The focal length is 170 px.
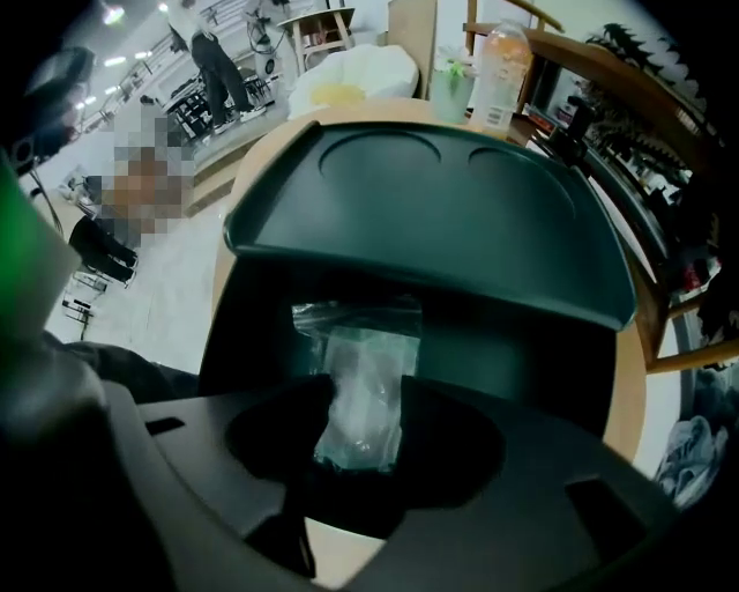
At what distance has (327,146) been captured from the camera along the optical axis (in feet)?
0.418

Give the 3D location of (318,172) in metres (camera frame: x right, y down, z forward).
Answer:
(-0.037, -0.093, 0.117)

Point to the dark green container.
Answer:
[508, 337]

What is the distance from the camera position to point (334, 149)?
12.5cm

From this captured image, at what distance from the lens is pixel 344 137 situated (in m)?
0.128

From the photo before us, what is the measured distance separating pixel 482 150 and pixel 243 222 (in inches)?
7.68

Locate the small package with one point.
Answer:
[358, 346]

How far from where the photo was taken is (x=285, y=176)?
12.0cm

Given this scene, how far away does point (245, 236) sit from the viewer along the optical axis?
10.0cm

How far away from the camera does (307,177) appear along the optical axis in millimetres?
117

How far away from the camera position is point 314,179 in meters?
0.114

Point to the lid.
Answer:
(463, 220)

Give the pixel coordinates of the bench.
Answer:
[628,405]

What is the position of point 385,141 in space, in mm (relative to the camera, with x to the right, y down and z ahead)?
(16, -129, 121)

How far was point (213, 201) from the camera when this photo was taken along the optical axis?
1.122 m

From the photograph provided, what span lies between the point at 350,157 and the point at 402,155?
0.041 m
